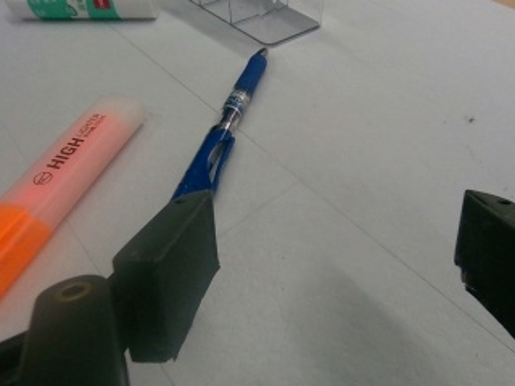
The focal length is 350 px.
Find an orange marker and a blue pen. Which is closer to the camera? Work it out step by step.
Orange marker: pixel (8, 234), depth ≈ 12.7 cm
Blue pen: pixel (201, 174), depth ≈ 15.9 cm
Depths: 12.7 < 15.9
Answer: orange marker
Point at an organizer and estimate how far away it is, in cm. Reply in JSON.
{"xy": [274, 20], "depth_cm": 28.0}
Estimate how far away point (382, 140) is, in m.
0.20
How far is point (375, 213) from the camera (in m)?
0.16
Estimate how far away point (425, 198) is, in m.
0.17
